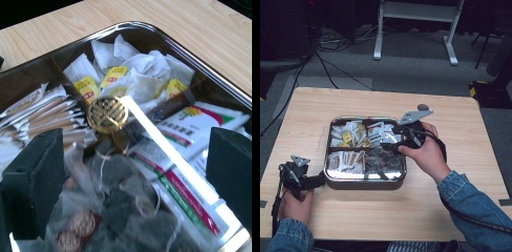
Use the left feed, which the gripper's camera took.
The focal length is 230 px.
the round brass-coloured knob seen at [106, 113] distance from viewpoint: 17.9 cm
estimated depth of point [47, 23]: 39.9 cm
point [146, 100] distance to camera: 24.6 cm
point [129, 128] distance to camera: 21.8 cm
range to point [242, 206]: 7.8 cm
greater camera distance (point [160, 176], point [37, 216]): Point [160, 176]
